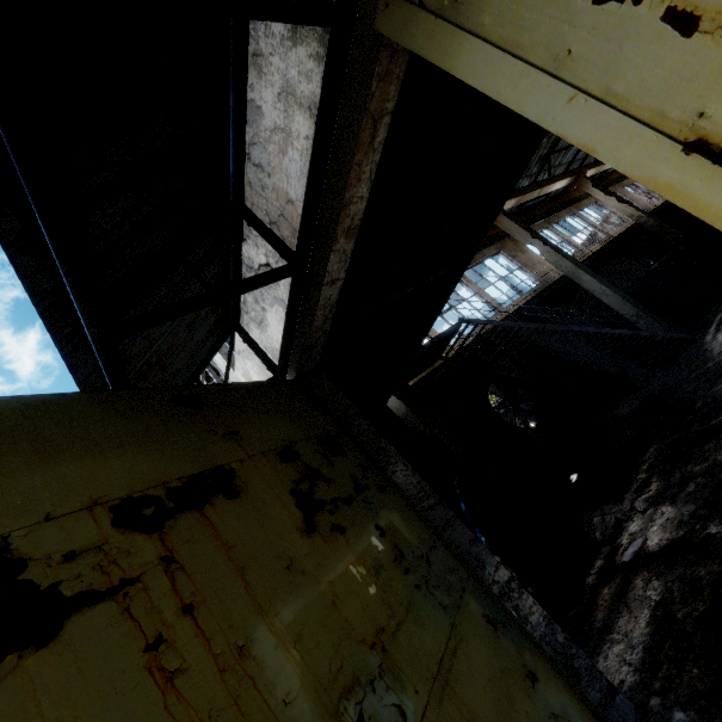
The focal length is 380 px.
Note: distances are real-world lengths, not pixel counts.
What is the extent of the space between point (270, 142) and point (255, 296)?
4.80 feet

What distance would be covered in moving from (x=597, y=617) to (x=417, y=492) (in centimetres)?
283

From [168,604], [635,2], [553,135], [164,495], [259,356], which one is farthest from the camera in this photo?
[553,135]

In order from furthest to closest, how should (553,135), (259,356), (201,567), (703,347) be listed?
(553,135) > (703,347) > (259,356) > (201,567)

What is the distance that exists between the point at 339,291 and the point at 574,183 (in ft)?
74.6

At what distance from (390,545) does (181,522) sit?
59.6 inches

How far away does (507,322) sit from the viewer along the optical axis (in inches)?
329

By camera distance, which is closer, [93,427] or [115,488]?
[115,488]

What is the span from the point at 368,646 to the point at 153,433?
5.30 feet

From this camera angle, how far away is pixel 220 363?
535 cm

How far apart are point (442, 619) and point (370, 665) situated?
0.78 m

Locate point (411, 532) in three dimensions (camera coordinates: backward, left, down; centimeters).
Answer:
(-303, -39, 137)

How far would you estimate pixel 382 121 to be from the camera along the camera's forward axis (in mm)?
2213

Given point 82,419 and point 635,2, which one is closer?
point 635,2

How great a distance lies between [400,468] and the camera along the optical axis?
141 inches

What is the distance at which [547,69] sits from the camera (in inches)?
54.3

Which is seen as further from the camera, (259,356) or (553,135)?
(553,135)

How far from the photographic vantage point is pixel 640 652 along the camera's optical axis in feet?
11.3

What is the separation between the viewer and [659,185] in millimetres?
1300

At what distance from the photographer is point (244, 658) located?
153 cm

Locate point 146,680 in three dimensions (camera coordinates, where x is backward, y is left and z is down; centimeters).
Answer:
(-127, 73, 109)

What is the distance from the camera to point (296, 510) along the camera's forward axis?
94.0 inches

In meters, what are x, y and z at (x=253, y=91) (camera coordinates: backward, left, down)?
(-2.53, 0.71, -1.78)
